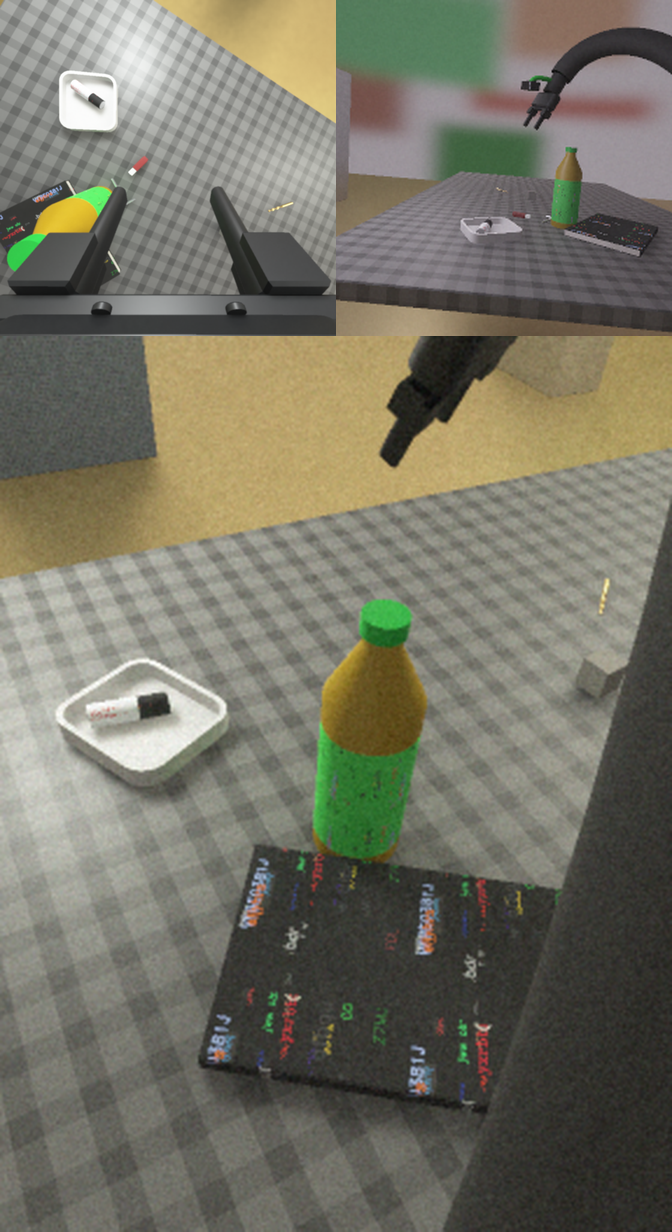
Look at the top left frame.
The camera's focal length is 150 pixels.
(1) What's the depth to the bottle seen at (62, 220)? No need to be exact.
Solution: around 17 cm
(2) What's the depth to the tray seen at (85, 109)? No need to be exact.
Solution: around 33 cm
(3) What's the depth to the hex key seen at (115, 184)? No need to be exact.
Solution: around 34 cm
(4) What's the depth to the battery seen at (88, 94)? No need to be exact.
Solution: around 31 cm
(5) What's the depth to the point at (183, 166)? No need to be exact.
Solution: around 37 cm
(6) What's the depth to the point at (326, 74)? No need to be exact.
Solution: around 118 cm
